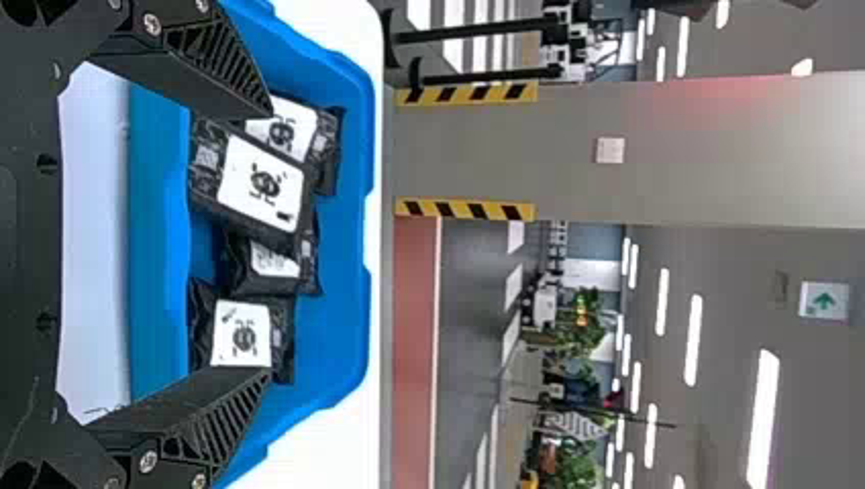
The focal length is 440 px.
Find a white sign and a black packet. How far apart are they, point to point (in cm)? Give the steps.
White sign: pixel (825, 300), depth ≈ 272.8 cm
Black packet: pixel (249, 186), depth ≈ 32.2 cm
Difference in the image plane ≈ 261.3 cm
Depth difference = 272.8 - 32.2 = 240.6 cm
Distance = √(difference in the image plane² + depth difference²) = √(261.3² + 240.6²) = 355.2 cm
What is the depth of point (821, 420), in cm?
302.6
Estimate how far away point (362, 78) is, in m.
0.435
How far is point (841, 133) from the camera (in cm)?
189.6
